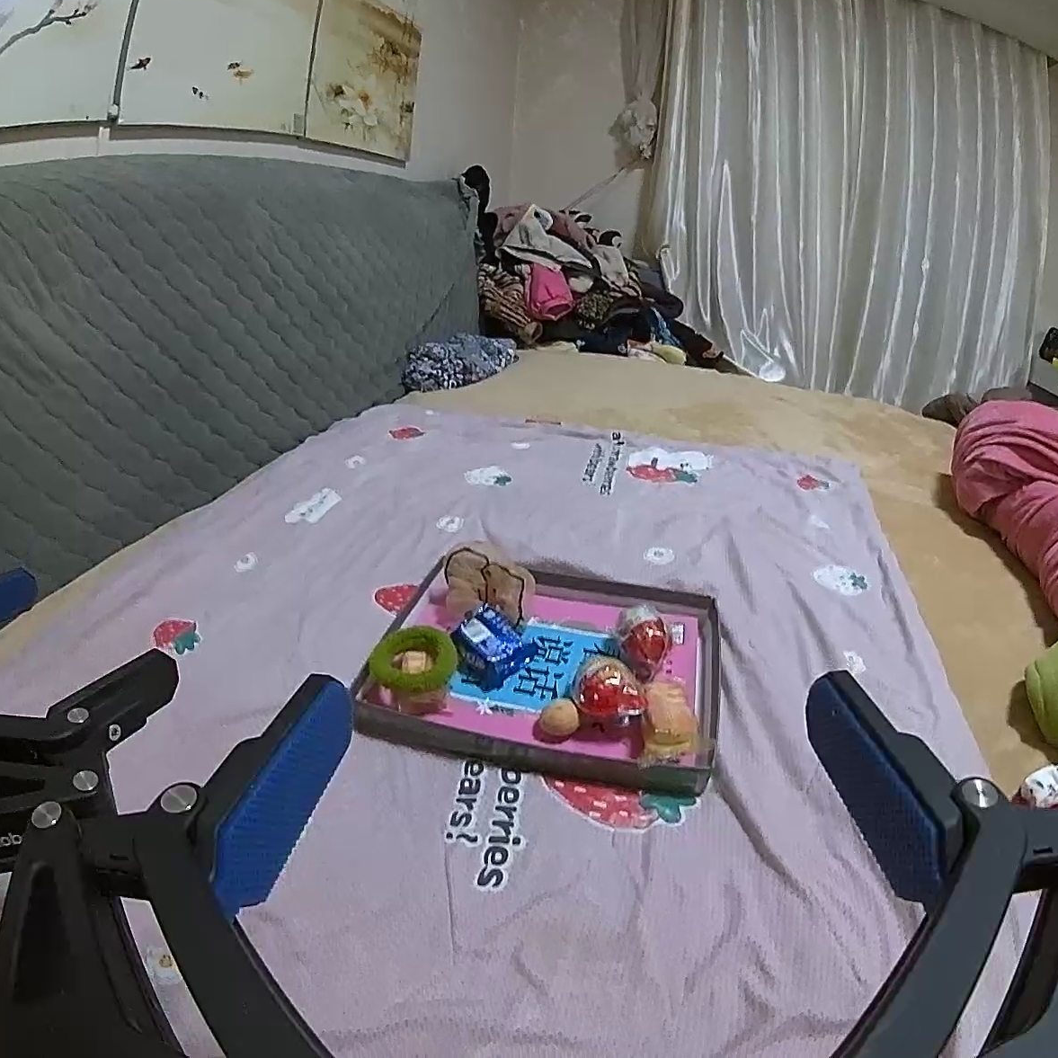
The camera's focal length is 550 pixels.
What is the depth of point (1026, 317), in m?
2.14
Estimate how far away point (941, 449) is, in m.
1.19
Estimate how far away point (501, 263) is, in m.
1.87
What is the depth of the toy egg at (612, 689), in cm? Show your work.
Actual size ≈ 5.2 cm
Edge pixels: (580, 711), (634, 675)
Size in the image = √((634 - 580)² + (711 - 675)²) = 65 px
Depth = focal length · actual size / size in the image = 550 · 5.2 / 65 = 44.0 cm
